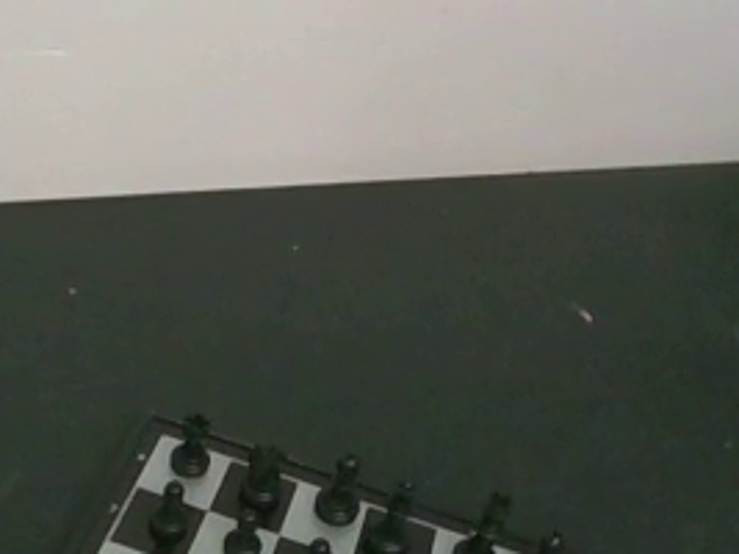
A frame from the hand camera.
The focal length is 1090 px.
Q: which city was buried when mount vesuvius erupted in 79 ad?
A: pompeii was buried in that eruption, along with nearby towns like herculaneum.
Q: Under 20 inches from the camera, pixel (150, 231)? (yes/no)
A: no
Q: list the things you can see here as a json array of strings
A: ["chessboard", "black chess pieces", "dark surface", "pale background"]
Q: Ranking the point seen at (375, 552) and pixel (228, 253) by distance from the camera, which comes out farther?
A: pixel (228, 253)
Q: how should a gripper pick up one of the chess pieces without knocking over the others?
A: come straight down from above, close gently around the piece, and lift it straight up before moving sideways.
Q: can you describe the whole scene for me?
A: part of a chessboard with black pieces on it pokes in at the bottom of the view, sitting on a dark surface with a few light specks. above that surface is a plain pale area, and most of the view is empty.
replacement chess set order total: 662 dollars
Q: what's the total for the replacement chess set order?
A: 662 dollars
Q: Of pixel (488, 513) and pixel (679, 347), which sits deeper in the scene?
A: pixel (679, 347)
